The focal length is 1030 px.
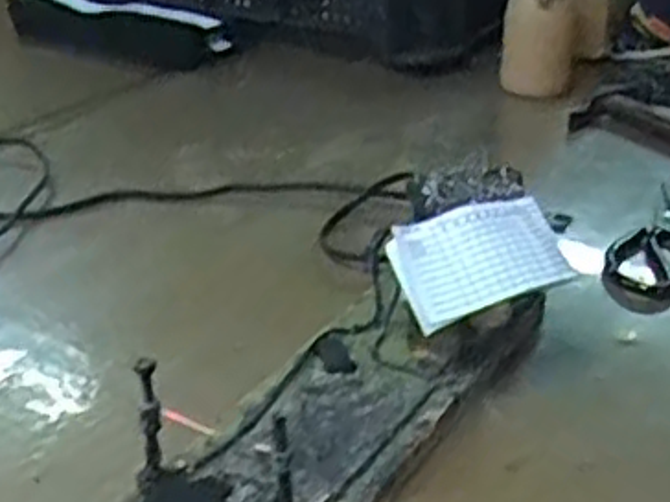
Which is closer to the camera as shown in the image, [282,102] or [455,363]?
[455,363]

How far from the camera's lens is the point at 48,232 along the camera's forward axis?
83.7 cm

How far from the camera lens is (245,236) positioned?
0.83m

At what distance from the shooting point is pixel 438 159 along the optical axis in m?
1.00

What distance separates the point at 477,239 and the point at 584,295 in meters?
0.15

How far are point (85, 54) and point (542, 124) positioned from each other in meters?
0.63

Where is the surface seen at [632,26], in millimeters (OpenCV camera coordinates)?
(335, -254, 1143)

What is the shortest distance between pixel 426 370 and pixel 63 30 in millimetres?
930

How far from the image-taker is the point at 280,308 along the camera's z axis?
29.91 inches

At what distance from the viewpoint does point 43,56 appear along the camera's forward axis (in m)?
1.43

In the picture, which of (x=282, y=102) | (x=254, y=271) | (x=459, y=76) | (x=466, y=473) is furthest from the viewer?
(x=282, y=102)

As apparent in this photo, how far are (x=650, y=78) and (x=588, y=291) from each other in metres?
0.45

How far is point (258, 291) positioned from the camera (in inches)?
30.70

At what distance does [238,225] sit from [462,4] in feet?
1.39

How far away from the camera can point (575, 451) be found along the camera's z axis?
591 millimetres

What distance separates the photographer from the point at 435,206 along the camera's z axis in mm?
611

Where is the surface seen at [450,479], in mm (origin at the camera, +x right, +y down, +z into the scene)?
(63, 126, 567)

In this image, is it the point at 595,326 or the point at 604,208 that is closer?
the point at 595,326

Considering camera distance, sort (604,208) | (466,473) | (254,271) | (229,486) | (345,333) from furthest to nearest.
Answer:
(604,208) → (254,271) → (345,333) → (466,473) → (229,486)

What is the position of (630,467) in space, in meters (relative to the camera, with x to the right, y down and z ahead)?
(0.170, 0.126, 0.582)

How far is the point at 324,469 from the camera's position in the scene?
55.7 cm

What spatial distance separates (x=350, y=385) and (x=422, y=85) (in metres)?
0.62

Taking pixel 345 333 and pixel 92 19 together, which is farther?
pixel 92 19
